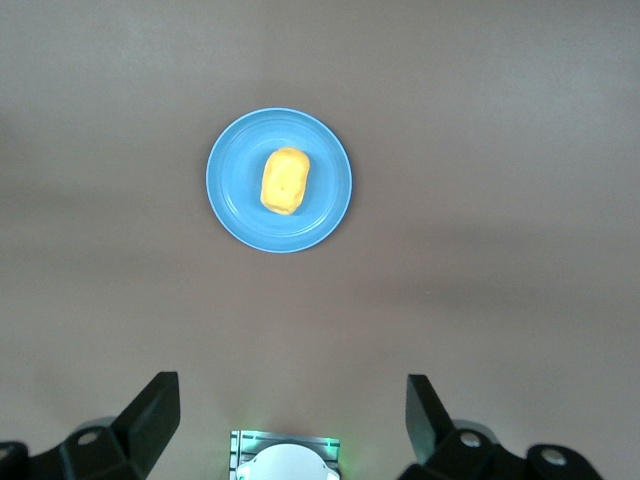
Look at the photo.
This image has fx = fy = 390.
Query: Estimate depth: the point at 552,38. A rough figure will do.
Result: Close to 496 mm.
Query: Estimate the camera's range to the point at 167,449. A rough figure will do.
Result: Close to 699 mm.
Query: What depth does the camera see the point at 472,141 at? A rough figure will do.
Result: The camera is 535 mm from the point at 472,141.
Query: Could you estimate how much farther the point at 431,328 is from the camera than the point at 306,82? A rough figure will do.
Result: The gap is 109 mm.
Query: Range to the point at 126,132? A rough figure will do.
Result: Around 532 mm.
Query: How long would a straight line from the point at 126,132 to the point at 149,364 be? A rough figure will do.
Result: Just about 375 mm.
